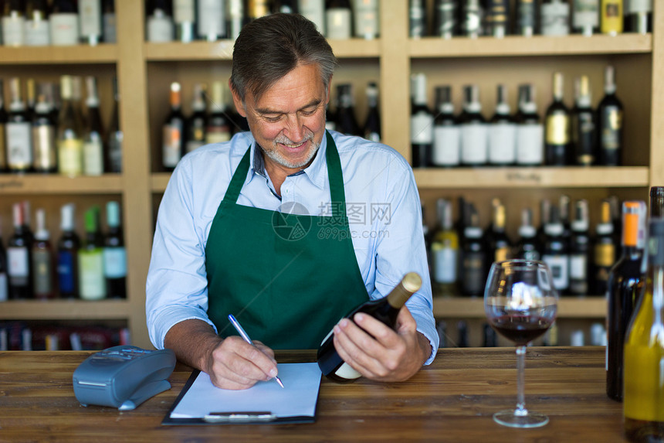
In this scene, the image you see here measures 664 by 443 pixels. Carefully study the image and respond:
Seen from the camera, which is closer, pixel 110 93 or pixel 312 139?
pixel 312 139

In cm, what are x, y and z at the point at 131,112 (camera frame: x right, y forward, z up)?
(-59, 185, 32)

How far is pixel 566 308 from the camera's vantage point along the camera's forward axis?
183 centimetres

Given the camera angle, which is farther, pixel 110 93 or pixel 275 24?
pixel 110 93

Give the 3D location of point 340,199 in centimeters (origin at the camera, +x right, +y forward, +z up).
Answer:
(2, 126, 5)

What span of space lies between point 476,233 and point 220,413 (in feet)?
4.33

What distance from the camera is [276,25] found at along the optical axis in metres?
1.15

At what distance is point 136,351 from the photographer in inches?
33.1

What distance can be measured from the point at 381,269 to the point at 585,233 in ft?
3.18

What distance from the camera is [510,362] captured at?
91 centimetres

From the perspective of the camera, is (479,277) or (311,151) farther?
(479,277)

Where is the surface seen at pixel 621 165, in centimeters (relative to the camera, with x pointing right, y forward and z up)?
(89, 193, 17)

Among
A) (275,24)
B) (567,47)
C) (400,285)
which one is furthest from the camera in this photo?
(567,47)

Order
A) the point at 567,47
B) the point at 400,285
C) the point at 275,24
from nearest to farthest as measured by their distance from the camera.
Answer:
the point at 400,285
the point at 275,24
the point at 567,47

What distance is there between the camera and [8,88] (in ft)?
6.85

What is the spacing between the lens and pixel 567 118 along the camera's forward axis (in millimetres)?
1863

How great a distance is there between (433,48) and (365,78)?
0.31 metres

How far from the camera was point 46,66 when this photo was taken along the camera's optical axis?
2062mm

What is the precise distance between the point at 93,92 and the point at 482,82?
1.22m

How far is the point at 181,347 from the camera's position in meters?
0.98

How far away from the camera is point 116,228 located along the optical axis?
6.50 feet

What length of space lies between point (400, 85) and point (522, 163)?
426 mm

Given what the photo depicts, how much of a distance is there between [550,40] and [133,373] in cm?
147
